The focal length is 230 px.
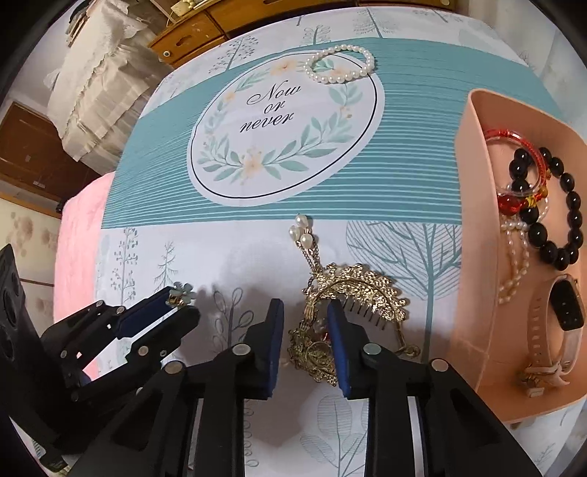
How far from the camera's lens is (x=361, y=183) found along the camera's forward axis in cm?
13.7

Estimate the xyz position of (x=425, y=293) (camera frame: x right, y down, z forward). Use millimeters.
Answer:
(69, 24, 113)

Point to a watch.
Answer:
(565, 304)

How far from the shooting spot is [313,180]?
0.15 meters

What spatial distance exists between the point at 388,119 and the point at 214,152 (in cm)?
15.7

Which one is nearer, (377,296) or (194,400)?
(194,400)

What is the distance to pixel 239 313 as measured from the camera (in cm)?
14.9

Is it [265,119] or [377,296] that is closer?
[377,296]

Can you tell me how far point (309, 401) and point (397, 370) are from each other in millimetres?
85

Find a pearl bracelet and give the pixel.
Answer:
(339, 64)

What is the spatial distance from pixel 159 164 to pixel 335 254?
9.59 inches

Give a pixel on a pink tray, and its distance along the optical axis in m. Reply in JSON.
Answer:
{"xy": [473, 228], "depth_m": 0.093}

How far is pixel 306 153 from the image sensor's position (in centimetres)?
15.4

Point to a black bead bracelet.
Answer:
[565,217]

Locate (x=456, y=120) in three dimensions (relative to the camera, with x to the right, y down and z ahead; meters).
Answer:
(0.117, -0.101, 0.120)

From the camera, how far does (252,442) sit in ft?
0.42

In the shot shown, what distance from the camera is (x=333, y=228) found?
138 millimetres

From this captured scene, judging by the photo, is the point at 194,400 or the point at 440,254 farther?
the point at 440,254

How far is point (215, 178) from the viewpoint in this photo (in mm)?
180

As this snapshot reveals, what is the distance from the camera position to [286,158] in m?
0.16

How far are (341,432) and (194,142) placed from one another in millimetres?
295
